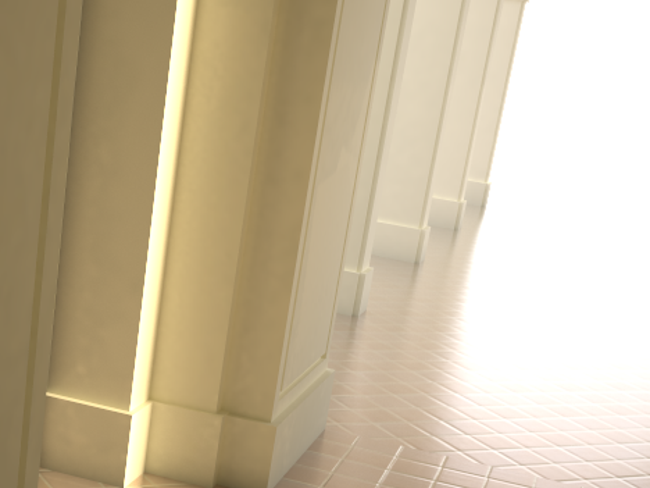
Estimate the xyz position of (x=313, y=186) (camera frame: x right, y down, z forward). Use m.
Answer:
(-0.07, -0.30, 6.76)

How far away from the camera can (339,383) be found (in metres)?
9.49

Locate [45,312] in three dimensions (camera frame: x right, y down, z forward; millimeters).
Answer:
(-825, 196, 3571)

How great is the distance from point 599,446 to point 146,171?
4.27 m

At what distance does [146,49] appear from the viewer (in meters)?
6.30

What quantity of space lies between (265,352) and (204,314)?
0.40 m

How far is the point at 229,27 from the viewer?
6504mm

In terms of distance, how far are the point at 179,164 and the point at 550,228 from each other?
50.8 feet

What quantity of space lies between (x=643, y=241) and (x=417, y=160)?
761 cm

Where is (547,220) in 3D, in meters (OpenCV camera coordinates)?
(3.98, -0.37, 22.60)

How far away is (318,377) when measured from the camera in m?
7.94

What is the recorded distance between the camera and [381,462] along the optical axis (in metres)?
7.75

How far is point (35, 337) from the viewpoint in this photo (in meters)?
3.54

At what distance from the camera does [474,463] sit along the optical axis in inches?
316

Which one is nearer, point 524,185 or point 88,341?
point 88,341

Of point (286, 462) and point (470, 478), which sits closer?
point (286, 462)

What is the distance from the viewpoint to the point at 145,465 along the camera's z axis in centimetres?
688

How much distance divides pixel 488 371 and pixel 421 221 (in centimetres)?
525

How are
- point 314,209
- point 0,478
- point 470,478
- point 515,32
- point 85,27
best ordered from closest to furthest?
point 0,478
point 85,27
point 314,209
point 470,478
point 515,32

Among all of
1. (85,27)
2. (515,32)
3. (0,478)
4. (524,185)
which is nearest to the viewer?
(0,478)

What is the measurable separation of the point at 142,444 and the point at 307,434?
131 cm

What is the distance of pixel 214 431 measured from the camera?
6751 millimetres
